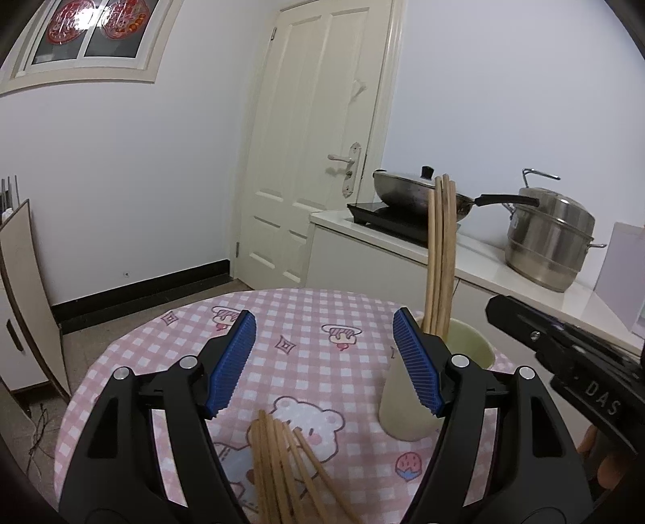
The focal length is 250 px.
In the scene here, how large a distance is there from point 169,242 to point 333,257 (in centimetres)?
119.0

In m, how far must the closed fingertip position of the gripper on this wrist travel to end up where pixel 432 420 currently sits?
0.129

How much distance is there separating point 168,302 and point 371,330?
1.427 meters

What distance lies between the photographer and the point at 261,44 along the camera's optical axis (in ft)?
3.896

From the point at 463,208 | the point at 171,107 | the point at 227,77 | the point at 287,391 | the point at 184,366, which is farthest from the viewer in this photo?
the point at 227,77

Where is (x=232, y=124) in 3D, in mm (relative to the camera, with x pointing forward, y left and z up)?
(1346, 576, 778)

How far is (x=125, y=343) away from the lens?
197 millimetres

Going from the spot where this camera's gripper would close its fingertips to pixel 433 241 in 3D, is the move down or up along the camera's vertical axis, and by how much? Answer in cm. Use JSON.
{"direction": "up", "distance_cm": 4.2}

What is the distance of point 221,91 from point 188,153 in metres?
0.432

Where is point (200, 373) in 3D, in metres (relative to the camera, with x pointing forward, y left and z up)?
(0.067, 0.040, -0.040)

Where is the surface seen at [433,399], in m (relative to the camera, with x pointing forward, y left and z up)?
(0.062, -0.034, -0.047)

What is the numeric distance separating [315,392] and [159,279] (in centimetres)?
149.5

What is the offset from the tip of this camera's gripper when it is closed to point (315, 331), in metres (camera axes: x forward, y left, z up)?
(0.180, 0.012, -0.072)

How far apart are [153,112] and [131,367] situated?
1332 millimetres

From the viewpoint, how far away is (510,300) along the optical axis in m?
0.109

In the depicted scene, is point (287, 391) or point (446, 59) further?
point (446, 59)

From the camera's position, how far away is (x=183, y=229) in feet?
4.458

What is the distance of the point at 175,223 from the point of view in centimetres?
130.2

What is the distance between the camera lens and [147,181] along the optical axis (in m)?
1.067

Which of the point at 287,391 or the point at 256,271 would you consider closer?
the point at 287,391

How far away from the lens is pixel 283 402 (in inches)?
7.75

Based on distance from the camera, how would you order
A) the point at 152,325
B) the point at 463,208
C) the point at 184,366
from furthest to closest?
the point at 463,208 > the point at 152,325 > the point at 184,366

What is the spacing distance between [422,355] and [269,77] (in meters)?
1.640

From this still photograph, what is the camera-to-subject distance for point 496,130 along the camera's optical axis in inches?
27.07

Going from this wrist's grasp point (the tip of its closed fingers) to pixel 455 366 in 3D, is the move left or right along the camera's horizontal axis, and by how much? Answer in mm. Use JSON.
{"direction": "right", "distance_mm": 44}

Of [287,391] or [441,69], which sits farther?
[441,69]

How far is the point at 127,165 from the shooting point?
0.938 m
